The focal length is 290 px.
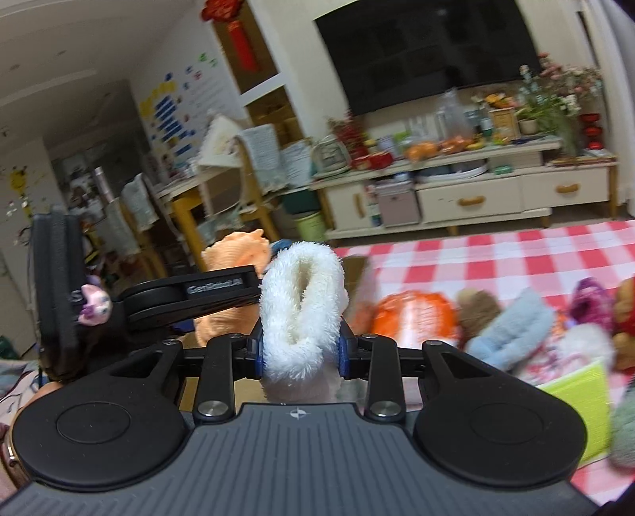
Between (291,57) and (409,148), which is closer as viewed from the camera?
(409,148)

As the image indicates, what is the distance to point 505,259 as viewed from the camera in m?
0.374

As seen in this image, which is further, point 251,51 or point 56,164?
point 56,164

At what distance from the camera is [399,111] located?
1.375 meters

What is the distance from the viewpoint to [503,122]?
0.997m

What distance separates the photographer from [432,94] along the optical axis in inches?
47.32

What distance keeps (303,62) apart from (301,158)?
23.76 inches

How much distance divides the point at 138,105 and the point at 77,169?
1314mm

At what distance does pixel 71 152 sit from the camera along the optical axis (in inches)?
110.68

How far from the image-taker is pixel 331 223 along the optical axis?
1.659 meters

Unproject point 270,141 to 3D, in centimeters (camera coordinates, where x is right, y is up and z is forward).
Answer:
(-19.1, 65.0, 168.7)

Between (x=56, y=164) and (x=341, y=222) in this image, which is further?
(x=56, y=164)

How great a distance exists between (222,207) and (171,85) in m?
1.408

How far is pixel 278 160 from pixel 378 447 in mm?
1798

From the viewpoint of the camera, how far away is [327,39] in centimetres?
130.2

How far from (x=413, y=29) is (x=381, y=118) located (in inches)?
21.37

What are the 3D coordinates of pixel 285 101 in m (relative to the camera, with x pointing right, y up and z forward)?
(-0.105, 0.945, 1.711)

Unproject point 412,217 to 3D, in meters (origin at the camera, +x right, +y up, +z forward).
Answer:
(0.520, 0.156, 1.327)

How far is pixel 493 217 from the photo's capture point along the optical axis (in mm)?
1111

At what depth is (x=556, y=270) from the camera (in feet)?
0.963

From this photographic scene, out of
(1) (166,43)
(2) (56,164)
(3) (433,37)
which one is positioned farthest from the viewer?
(2) (56,164)

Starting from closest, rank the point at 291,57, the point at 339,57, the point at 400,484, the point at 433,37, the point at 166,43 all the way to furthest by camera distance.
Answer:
1. the point at 400,484
2. the point at 433,37
3. the point at 339,57
4. the point at 291,57
5. the point at 166,43

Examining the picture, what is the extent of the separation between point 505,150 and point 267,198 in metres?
1.345
